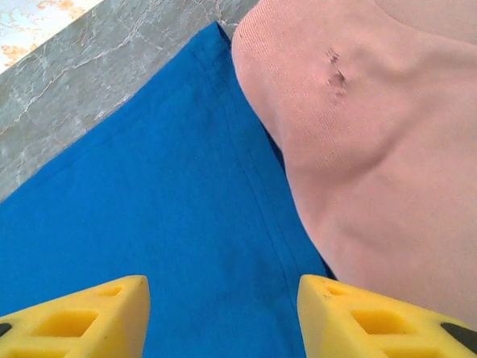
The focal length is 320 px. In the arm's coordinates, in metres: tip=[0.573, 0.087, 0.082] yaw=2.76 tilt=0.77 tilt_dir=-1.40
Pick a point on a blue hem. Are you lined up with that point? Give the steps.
Blue hem: at (202, 222)
Spot straight below the gripper: (278, 269)
Offset right in the picture: about -0.039 m
Offset up in the picture: about 0.021 m
Picture right, in the arm's axes = (cos(yaw), sin(yaw)) = (cos(2.76), sin(2.76)) = (-0.928, 0.372)
Picture up, in the arm's axes = (-sin(yaw), cos(yaw)) = (-0.372, -0.928)
Move = offset right * picture right + offset up * picture up = -0.039 * (-0.928, 0.372) + 0.021 * (-0.372, -0.928) = (0.028, -0.034) m
New position = tip + move = (0.573, 0.087) + (0.028, -0.034) = (0.601, 0.053) m
Length of the move = sqrt(0.028^2 + (-0.034)^2) = 0.044 m
Lined up (within 0.02 m)? 0.044 >= 0.02, so no
